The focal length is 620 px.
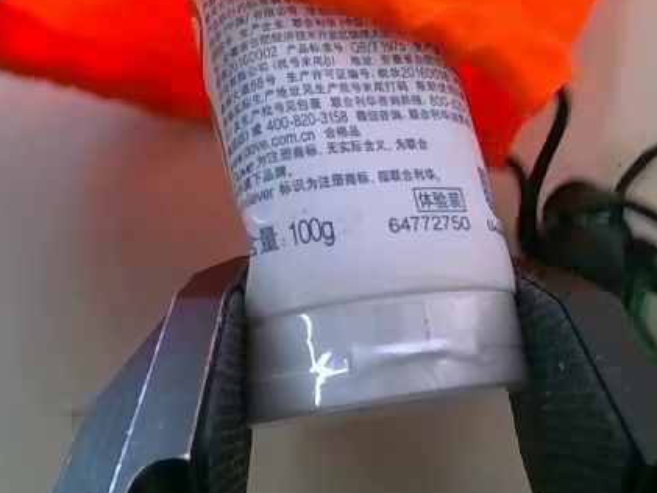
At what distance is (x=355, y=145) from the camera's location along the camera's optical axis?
80mm

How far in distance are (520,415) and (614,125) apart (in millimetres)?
73

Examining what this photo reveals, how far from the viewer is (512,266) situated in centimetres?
8.6

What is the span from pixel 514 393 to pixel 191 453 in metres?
0.046

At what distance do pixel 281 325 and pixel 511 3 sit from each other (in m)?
0.063

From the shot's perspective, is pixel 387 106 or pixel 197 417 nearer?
pixel 197 417

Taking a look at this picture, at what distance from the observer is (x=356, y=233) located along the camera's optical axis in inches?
3.00

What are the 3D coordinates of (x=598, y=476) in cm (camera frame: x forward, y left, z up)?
(6.3, -2.7, -2.3)

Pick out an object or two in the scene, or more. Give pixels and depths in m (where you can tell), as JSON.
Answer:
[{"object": "dark cord", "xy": [603, 203]}, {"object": "white tube", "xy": [347, 166], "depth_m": 0.079}]

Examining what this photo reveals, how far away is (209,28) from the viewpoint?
9.5 centimetres

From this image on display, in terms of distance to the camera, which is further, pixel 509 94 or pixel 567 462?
pixel 509 94

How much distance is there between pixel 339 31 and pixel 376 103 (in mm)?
12

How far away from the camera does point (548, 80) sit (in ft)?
0.314

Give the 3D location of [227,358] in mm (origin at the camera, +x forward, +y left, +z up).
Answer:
(71, 12, -13)

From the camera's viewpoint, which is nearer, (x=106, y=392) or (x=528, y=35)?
(x=106, y=392)

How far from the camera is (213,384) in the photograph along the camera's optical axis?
64mm

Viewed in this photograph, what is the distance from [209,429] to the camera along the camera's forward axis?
0.200ft

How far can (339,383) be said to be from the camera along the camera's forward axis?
0.230ft
